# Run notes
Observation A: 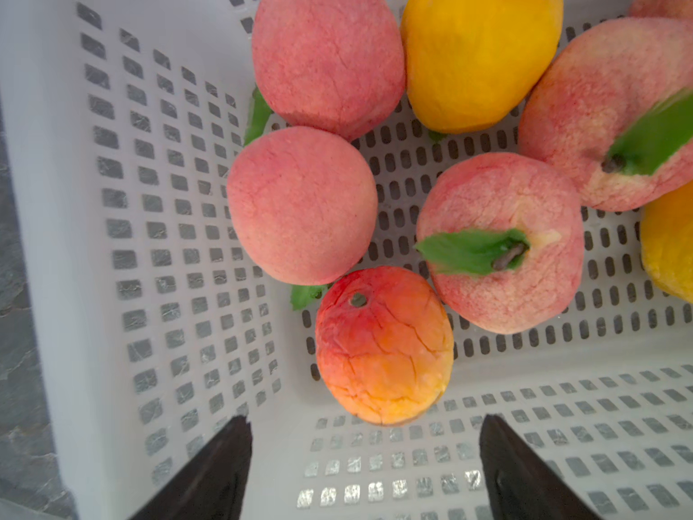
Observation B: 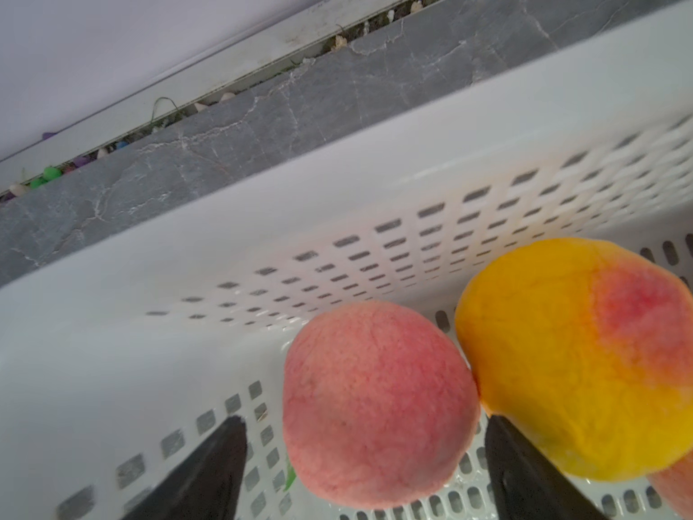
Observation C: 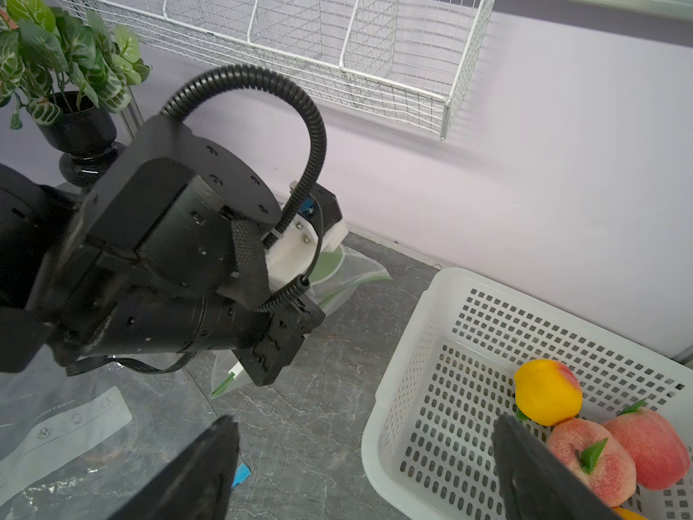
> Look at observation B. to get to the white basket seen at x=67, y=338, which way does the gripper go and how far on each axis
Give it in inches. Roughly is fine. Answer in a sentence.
In gripper coordinates, the offset from the fingertips to the white basket seen at x=67, y=338 is 3 in to the left, 2 in up and 0 in back.
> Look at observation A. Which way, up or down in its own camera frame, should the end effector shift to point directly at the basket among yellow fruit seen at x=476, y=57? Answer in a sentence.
Going by the hand-eye camera, the hand must shift toward the basket among yellow fruit seen at x=476, y=57 up.
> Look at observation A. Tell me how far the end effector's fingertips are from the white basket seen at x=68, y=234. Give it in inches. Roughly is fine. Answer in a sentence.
The distance from the fingertips to the white basket seen at x=68, y=234 is 4 in.
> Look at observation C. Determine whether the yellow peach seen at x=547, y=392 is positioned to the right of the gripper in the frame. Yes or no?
yes
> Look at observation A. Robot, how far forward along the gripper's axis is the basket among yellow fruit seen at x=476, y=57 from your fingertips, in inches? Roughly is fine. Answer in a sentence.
The approach depth from the fingertips to the basket among yellow fruit seen at x=476, y=57 is about 3 in.
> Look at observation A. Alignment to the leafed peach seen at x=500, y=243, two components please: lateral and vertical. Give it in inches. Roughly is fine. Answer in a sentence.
Along its own axes, the gripper should go toward the leafed peach seen at x=500, y=243 by 2 in to the right and 2 in up.
